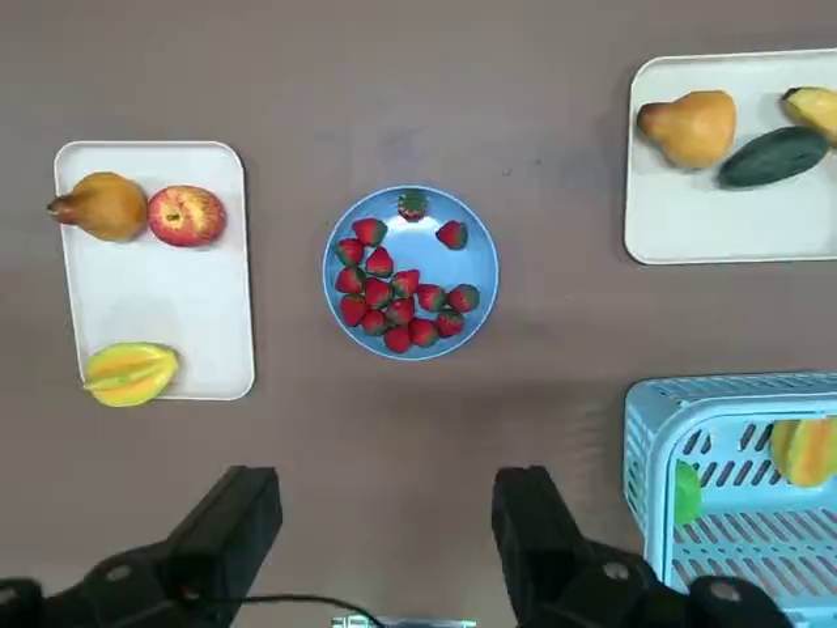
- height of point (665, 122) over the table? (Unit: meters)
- 0.053 m
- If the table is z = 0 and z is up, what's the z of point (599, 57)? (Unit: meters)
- 0.000 m
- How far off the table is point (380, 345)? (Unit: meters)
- 0.019 m
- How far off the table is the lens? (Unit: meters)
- 0.594 m
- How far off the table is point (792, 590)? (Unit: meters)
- 0.136 m
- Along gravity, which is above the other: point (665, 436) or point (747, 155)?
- point (665, 436)
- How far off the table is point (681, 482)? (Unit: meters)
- 0.046 m
